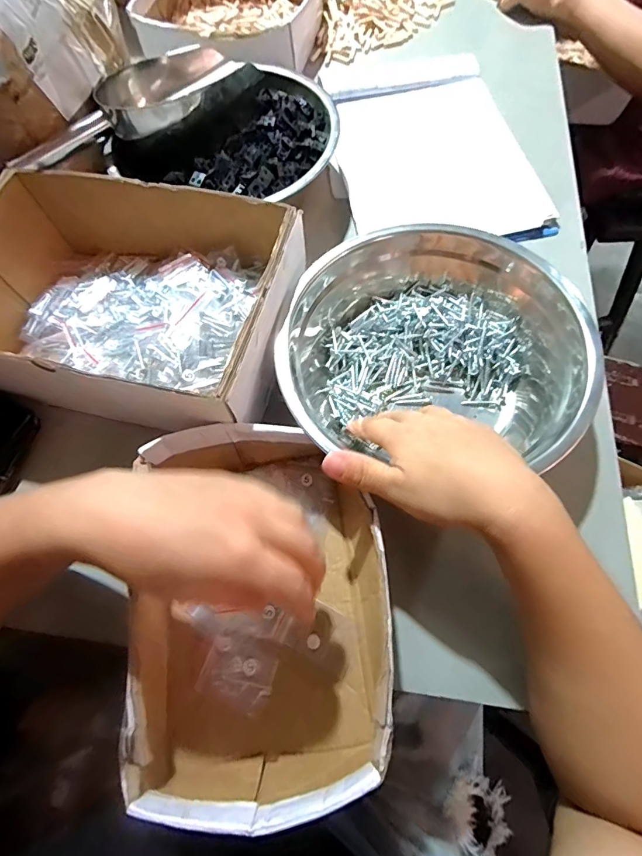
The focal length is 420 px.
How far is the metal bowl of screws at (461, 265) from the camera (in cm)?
37.4
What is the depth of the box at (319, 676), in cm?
30.6
